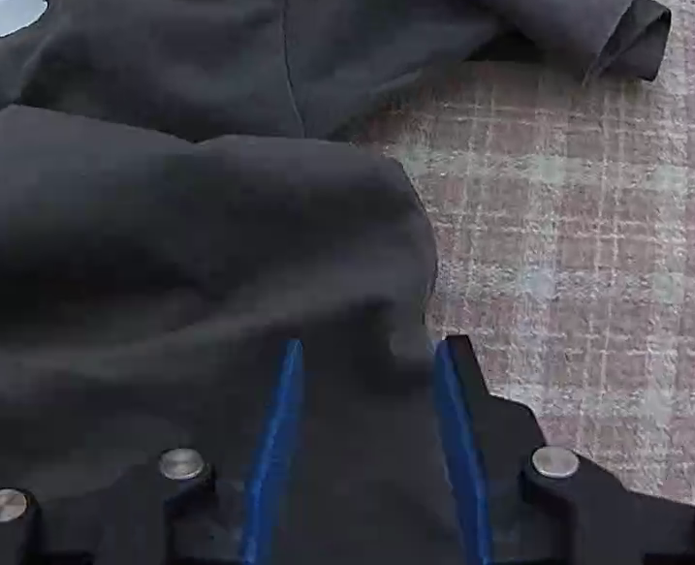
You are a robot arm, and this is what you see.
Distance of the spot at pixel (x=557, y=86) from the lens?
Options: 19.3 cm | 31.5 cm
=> 19.3 cm
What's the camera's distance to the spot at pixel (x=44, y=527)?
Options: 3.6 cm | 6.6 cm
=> 6.6 cm
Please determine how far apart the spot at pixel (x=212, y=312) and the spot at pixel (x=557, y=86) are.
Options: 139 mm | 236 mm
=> 139 mm
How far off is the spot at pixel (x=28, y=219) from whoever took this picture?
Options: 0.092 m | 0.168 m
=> 0.168 m
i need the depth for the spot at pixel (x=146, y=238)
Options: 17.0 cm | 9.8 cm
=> 17.0 cm
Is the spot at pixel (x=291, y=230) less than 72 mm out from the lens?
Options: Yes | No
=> No
